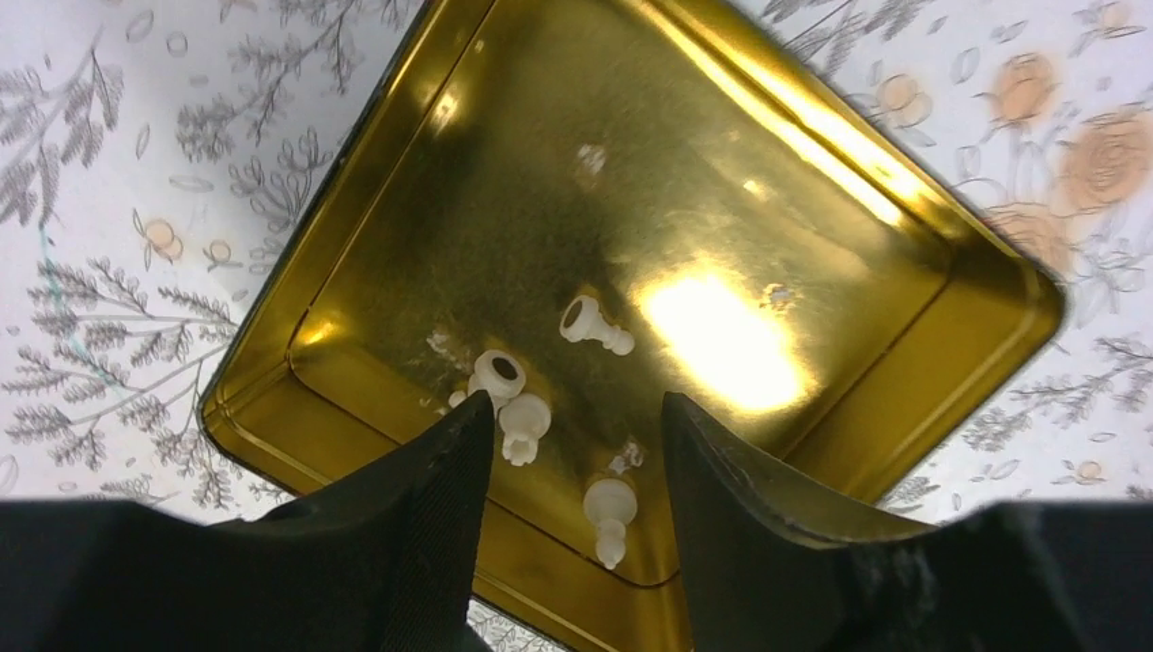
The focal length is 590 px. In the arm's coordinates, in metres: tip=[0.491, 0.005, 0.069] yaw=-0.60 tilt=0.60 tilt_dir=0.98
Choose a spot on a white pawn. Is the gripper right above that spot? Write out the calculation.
White pawn: at (582, 322)
Where the gripper would land: (581, 343)
Offset right in the picture ~ 0.000 m
Offset up in the picture ~ 0.007 m
Picture right, in the arm's axes = (cos(yaw), sin(yaw)) = (cos(-0.60), sin(-0.60)) = (0.825, -0.565)
Picture up, in the arm's axes = (-sin(yaw), cos(yaw)) = (0.565, 0.825)
Move = offset right * picture right + offset up * picture up = 0.000 * (0.825, -0.565) + 0.007 * (0.565, 0.825) = (0.004, 0.006) m
Goal = tip + move = (0.491, 0.005) + (0.004, 0.006) = (0.495, 0.011) m
Length of the move = sqrt(0.004**2 + 0.006**2) = 0.007 m
Lined up (within 0.02 m)? 0.007 < 0.02, so yes
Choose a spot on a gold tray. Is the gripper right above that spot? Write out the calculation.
Gold tray: at (603, 152)
Where the gripper would land: (581, 343)
Offset right in the picture ~ 0.007 m
Offset up in the picture ~ 0.062 m
Picture right, in the arm's axes = (cos(yaw), sin(yaw)) = (cos(-0.60), sin(-0.60)) = (0.825, -0.565)
Picture up, in the arm's axes = (-sin(yaw), cos(yaw)) = (0.565, 0.825)
Move = offset right * picture right + offset up * picture up = 0.007 * (0.825, -0.565) + 0.062 * (0.565, 0.825) = (0.041, 0.047) m
Goal = tip + move = (0.491, 0.005) + (0.041, 0.047) = (0.532, 0.052) m
Length of the move = sqrt(0.041**2 + 0.047**2) = 0.062 m
Lined up (within 0.02 m)? 0.062 >= 0.02, so no
